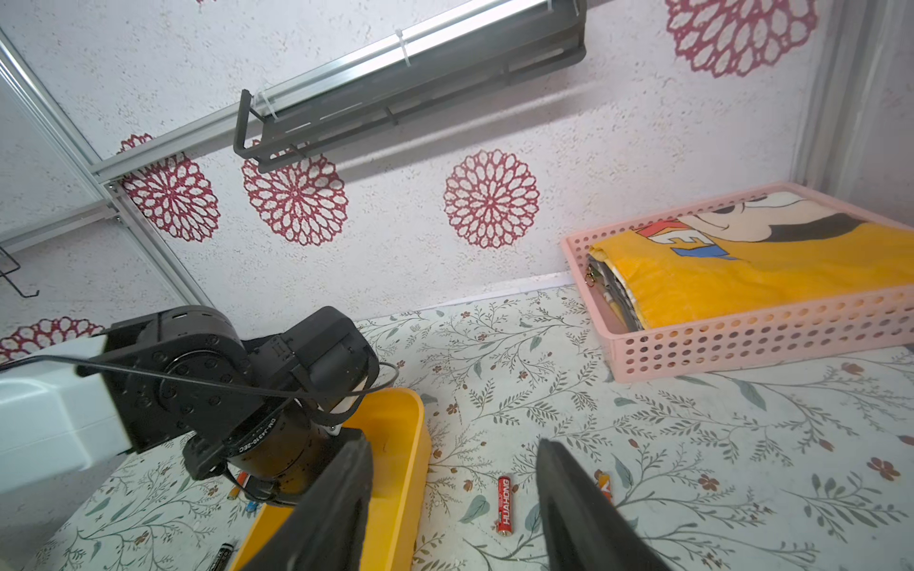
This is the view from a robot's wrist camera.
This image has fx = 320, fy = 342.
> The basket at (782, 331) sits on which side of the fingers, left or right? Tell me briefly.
Hmm, right.
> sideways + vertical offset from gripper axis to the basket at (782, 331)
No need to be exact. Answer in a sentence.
Move 34 cm to the right and 11 cm down.
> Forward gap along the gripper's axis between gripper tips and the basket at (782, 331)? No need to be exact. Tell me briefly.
22 cm.
